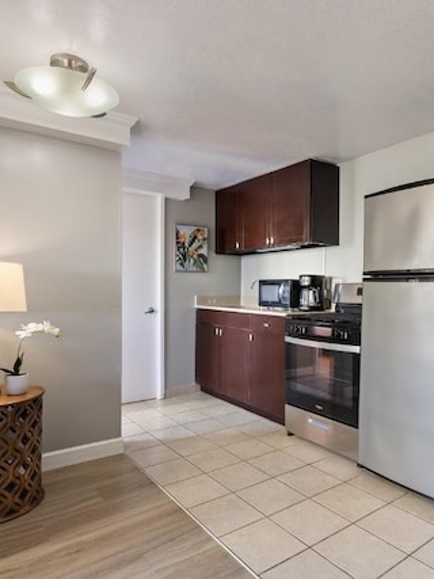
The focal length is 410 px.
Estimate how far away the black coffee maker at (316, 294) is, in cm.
372.5
